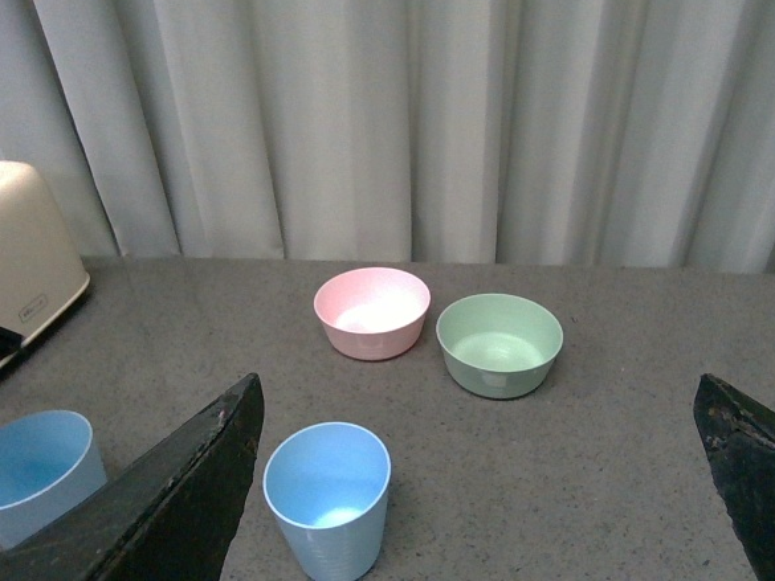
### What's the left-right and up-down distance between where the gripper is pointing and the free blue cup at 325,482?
Left: 3.1 inches, down: 9.7 inches

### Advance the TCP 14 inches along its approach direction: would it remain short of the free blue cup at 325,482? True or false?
False

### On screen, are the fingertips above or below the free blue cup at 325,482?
Above

